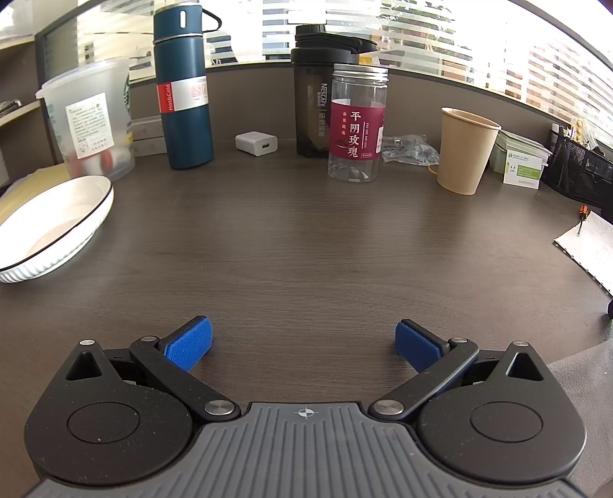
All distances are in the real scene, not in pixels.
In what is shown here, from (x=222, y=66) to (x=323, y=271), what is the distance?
1.264 feet

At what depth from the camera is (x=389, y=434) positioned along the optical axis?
5.1 centimetres

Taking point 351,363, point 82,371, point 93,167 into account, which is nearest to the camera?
point 82,371

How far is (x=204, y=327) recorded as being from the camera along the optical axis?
12.9cm

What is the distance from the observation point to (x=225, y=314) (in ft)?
0.558

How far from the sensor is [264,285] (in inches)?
7.49

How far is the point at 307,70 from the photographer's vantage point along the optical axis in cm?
30.6

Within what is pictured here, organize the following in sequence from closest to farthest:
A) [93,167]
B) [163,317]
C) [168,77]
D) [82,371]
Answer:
[82,371] → [163,317] → [168,77] → [93,167]

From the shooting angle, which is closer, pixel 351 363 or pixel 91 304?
pixel 351 363

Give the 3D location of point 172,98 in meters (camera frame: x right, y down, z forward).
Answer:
(-0.167, -0.199, 0.291)

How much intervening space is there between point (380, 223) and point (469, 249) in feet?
0.281

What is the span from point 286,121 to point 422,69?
0.245 m

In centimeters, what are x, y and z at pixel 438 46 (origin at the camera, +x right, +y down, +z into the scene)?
(21.9, -34.8, 34.0)

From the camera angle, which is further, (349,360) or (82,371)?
(349,360)

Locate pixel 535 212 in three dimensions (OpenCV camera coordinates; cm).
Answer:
(31.1, -6.0, 29.4)

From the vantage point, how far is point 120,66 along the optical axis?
26.8 centimetres

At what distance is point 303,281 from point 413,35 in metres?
0.436

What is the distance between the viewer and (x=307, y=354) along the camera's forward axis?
15.0 cm

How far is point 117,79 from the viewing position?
0.272 metres

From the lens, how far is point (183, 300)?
17.8cm

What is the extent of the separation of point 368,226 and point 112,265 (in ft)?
0.739

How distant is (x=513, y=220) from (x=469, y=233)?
0.302 feet
